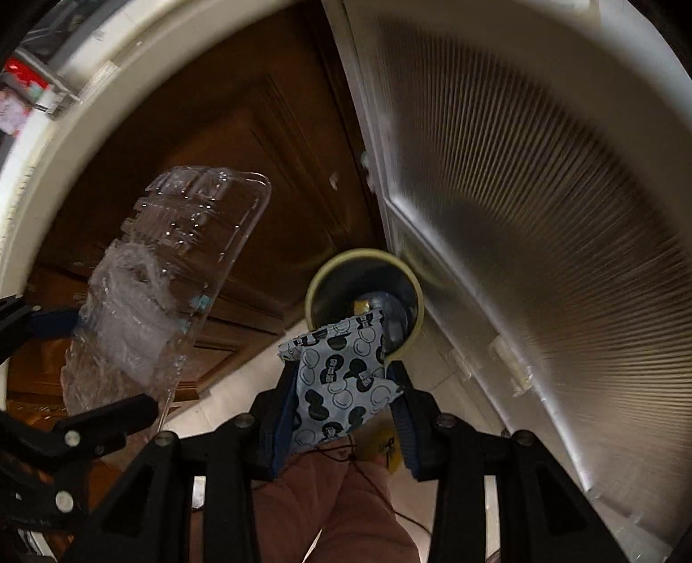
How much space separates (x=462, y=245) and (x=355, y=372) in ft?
0.672

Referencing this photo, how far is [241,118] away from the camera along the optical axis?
219 mm

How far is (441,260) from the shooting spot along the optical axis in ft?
1.051

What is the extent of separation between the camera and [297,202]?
0.380 metres

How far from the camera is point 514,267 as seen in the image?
0.647 feet

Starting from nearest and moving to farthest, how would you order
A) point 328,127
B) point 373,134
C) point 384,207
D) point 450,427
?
point 450,427
point 373,134
point 328,127
point 384,207

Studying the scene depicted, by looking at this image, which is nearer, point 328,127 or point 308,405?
point 308,405

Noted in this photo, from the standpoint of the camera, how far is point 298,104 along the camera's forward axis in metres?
0.243

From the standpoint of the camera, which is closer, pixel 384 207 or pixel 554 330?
pixel 554 330

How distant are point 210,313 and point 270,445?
432mm

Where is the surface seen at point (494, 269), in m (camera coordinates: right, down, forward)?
(0.139, -0.013, 0.230)

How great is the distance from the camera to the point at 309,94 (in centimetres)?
23.7

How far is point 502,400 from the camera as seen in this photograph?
1.451ft

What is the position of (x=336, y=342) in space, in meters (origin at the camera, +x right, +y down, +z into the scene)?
(-0.004, 0.026, 0.116)

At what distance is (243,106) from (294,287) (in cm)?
41.9

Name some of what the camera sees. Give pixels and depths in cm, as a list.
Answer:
- small round bin (318, 297): 59.5 cm
- patterned wrapper (338, 383): 10.0 cm
- pale ribbed panel (544, 221): 13.2 cm

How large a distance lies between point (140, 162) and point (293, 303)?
1.649ft

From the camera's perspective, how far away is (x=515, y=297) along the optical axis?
221 millimetres
